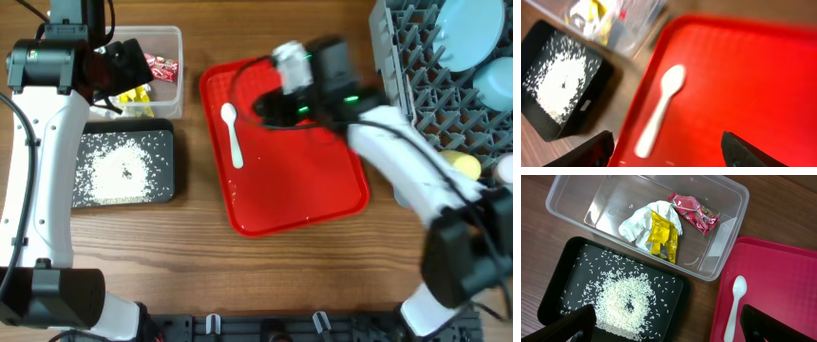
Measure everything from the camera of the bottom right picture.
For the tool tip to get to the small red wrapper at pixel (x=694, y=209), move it 2 inches to the right, 1 inch up and 11 inches forward.
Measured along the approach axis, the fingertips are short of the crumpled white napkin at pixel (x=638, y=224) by 10 inches.
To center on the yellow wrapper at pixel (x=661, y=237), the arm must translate left.
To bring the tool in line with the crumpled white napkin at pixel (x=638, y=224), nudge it left.
